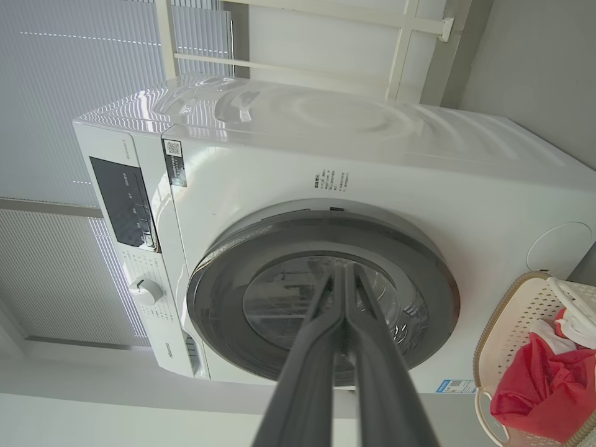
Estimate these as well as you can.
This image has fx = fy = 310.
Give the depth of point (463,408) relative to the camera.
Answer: 85.9 cm.
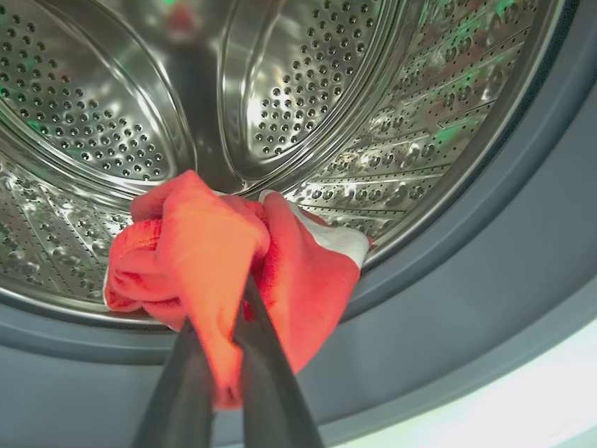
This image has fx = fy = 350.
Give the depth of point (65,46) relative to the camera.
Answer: 28.9 cm.
